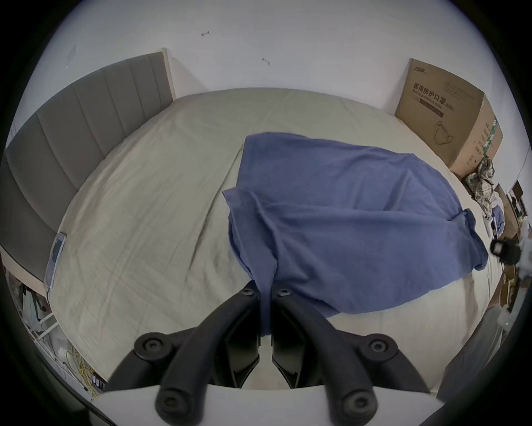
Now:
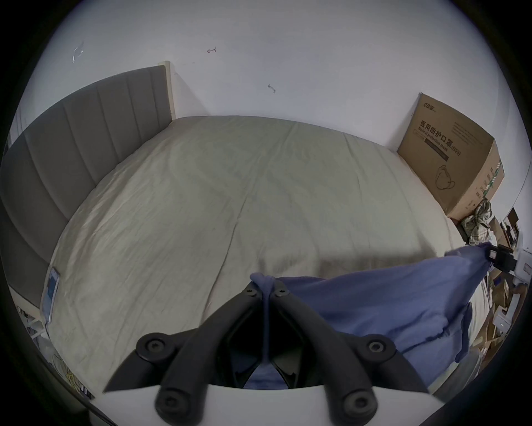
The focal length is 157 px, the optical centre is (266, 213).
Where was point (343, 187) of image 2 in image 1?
[337, 131]
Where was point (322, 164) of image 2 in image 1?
[317, 117]
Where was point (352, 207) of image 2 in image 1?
[347, 144]
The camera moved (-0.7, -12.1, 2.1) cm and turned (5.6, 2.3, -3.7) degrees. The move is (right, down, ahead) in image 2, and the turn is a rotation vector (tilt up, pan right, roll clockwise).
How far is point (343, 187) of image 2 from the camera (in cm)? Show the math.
In image 1: (337, 131)
Lens distortion: too large to triangulate
Depth by eye ≈ 42.2 cm
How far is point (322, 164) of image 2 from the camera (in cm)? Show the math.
In image 1: (317, 117)
Lens distortion: too large to triangulate
Depth by eye ≈ 51.8 cm
